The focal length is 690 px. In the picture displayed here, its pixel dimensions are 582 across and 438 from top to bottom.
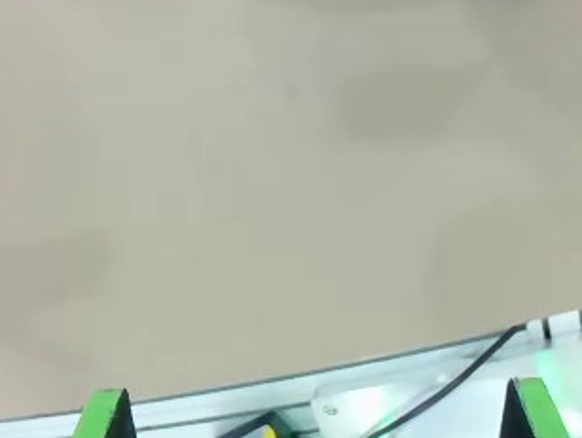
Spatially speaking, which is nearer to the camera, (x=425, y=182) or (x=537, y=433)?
(x=537, y=433)

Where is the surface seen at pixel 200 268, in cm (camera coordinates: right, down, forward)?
(-4.8, 2.6, 36.3)

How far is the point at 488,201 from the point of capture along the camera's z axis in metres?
0.327

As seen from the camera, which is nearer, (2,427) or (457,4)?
(457,4)

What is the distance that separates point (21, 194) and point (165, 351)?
4.77 inches

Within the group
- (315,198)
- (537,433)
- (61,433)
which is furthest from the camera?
(61,433)

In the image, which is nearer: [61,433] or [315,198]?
[315,198]

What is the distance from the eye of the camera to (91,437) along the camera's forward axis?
120mm

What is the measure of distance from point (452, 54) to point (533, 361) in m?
0.291

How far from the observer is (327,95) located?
1.038 ft

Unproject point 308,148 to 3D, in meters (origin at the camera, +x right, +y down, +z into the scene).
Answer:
(0.008, -0.033, 0.329)

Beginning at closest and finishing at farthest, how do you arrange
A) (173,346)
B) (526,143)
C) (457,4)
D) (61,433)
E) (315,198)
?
(457,4) → (526,143) → (315,198) → (173,346) → (61,433)

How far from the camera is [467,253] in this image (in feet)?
1.113

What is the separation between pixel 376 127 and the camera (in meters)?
0.320

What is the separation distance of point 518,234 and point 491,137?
53 millimetres

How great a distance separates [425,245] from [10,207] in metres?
0.227

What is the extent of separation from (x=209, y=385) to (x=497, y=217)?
0.628 ft

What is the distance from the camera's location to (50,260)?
14.80 inches

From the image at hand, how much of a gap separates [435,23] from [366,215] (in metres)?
0.099

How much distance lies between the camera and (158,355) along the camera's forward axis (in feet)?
1.287

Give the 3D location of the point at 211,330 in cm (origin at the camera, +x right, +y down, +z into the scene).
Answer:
(-4.4, 6.2, 37.9)

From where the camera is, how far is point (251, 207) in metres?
0.345

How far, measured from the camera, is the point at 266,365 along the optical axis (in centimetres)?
38.4
